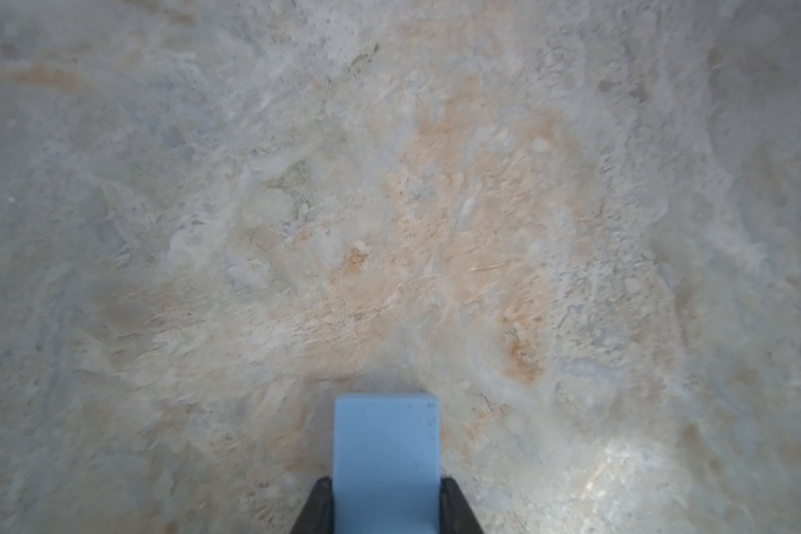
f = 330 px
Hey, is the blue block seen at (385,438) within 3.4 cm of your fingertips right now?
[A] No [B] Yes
B
